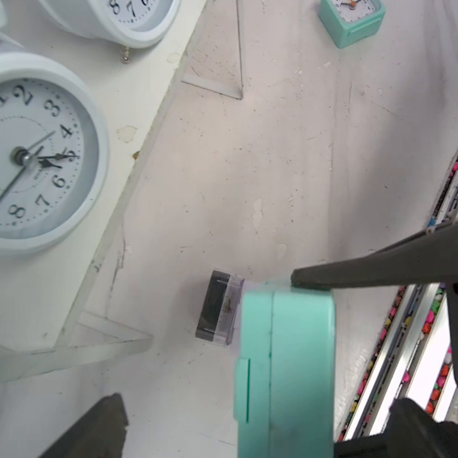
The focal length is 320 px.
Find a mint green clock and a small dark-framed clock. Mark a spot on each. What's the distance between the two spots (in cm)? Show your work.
Mint green clock: pixel (286, 387), depth ≈ 10.0 cm
Small dark-framed clock: pixel (220, 310), depth ≈ 27.5 cm
Gap across the image ≈ 4.6 cm
Depth gap = 27.5 - 10.0 = 17.5 cm
Total distance = sqrt(gap across the image^2 + depth gap^2) = sqrt(4.6^2 + 17.5^2) = 18.1 cm
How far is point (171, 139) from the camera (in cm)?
37.7
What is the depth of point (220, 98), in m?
0.392
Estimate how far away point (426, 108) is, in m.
0.392
